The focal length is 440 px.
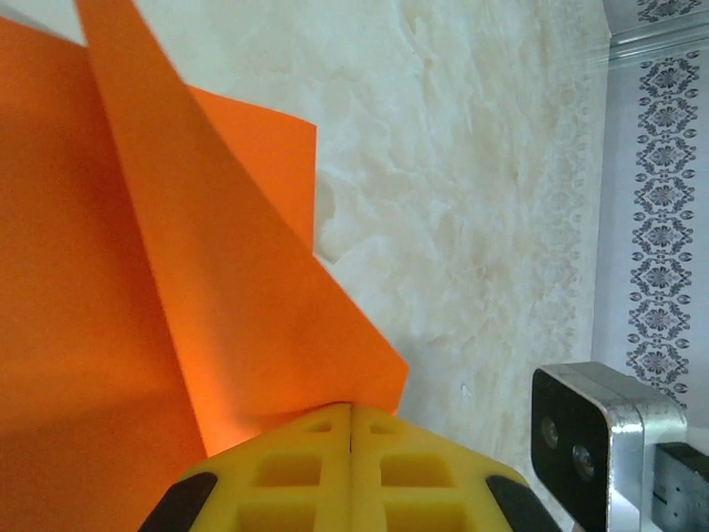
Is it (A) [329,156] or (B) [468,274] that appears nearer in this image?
(A) [329,156]

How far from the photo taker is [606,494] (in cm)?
11.7

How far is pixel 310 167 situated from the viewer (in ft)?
0.45

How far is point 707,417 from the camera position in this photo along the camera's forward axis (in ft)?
1.82

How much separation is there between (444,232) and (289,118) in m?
0.11

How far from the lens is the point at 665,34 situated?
642 mm

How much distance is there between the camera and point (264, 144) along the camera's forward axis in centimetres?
12.0

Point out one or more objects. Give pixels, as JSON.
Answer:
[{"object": "orange paper", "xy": [211, 288]}]

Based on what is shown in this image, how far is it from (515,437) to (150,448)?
29.5 centimetres

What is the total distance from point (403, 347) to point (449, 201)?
0.259 ft

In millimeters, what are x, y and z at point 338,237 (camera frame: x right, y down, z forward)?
(-3, -11, 149)

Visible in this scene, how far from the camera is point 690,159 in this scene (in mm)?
610

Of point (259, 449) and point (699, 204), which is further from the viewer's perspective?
point (699, 204)

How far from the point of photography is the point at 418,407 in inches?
7.83

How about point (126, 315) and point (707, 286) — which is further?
point (707, 286)

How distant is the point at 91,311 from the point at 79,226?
16 millimetres

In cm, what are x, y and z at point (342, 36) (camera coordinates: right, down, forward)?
(-0.1, -8.0, 14.7)

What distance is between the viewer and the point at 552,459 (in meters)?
0.14
